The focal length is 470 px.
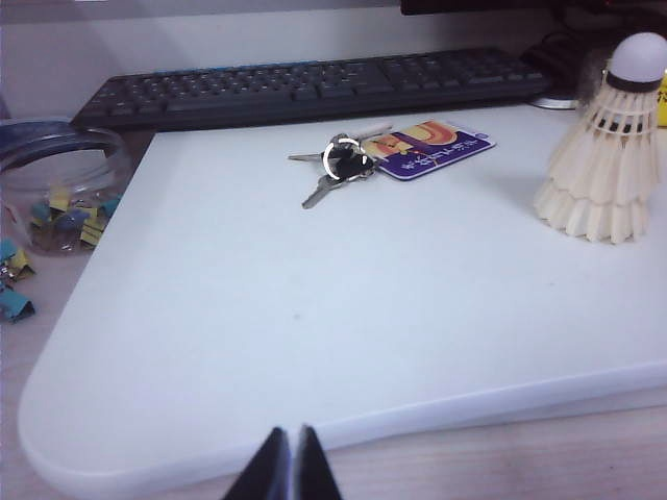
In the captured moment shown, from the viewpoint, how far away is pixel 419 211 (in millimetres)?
319

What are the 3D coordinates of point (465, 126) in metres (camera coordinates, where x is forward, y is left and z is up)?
(0.431, -0.112, 0.113)

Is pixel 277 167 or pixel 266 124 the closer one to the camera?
pixel 277 167

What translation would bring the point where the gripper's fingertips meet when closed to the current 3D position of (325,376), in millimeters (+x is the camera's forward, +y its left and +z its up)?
(116, -2, -18)

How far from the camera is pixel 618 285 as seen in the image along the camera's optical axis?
25.5 cm

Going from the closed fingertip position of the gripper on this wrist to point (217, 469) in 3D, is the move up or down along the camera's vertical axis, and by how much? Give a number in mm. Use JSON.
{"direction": "down", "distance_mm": 47}

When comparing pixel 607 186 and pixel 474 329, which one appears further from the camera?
pixel 607 186

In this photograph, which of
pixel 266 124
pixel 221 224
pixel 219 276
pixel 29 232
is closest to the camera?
pixel 219 276

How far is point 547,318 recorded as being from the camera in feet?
0.778

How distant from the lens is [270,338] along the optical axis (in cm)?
23.0

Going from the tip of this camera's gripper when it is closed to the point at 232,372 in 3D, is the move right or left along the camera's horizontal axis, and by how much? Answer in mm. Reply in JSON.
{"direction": "left", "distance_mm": 40}

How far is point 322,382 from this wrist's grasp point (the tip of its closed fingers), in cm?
11.5

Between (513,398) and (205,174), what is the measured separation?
0.273 meters

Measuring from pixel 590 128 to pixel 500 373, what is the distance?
0.155 meters

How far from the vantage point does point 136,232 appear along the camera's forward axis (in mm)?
306

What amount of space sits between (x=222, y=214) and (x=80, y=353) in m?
0.129

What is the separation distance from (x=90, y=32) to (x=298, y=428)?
0.517 m

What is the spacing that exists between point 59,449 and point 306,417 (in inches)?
3.82

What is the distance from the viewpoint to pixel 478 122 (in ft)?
1.439

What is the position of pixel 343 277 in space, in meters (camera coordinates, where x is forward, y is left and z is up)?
(0.266, -0.001, -0.015)

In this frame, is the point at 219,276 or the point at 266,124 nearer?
the point at 219,276

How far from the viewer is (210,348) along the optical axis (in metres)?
0.226

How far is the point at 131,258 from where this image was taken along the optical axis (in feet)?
0.928

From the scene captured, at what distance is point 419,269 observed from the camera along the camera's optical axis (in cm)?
27.0

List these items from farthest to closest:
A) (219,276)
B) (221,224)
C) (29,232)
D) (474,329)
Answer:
1. (29,232)
2. (221,224)
3. (219,276)
4. (474,329)

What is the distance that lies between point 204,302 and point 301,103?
24.8cm

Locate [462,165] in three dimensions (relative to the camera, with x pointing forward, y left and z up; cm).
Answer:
(37.1, -9.4, 6.8)
